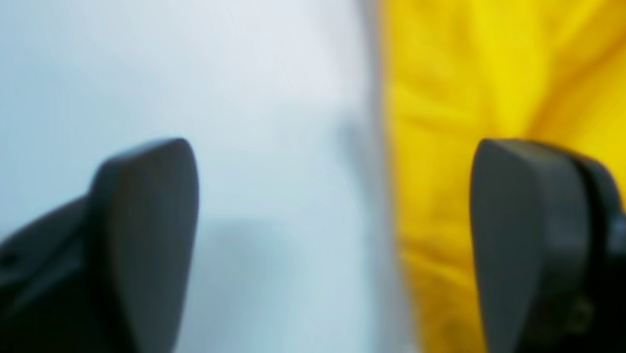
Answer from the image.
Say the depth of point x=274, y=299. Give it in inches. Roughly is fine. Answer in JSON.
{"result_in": 7}
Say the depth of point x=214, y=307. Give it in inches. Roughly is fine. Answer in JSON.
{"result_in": 7}
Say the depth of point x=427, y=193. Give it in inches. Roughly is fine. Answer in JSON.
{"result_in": 6}
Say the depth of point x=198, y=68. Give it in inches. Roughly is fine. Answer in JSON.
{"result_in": 8}
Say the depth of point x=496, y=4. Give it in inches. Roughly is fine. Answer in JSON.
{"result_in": 7}
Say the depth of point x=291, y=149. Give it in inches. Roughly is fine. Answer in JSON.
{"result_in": 7}
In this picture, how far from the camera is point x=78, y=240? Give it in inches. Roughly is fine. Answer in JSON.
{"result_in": 3}
